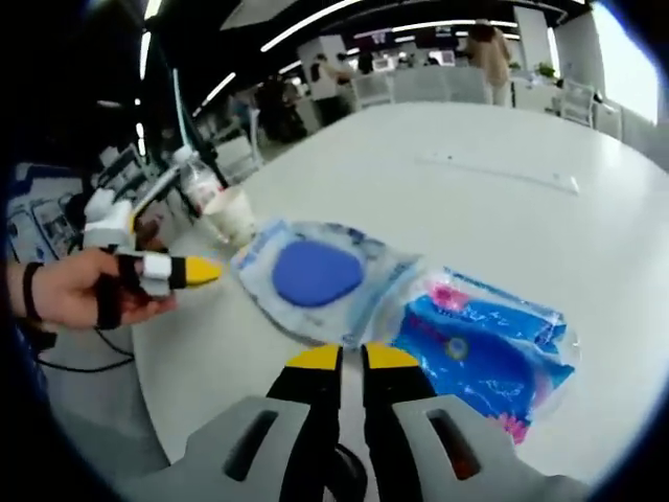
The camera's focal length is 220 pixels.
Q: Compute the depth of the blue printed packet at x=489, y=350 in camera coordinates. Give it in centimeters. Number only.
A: 10.7
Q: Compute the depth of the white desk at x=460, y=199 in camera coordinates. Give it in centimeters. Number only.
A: 24.8
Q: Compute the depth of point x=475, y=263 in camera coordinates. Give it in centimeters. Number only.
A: 18.0
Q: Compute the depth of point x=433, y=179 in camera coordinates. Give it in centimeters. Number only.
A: 29.8
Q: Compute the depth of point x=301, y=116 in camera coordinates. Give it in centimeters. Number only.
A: 349.0
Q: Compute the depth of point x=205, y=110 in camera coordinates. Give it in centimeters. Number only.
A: 342.9
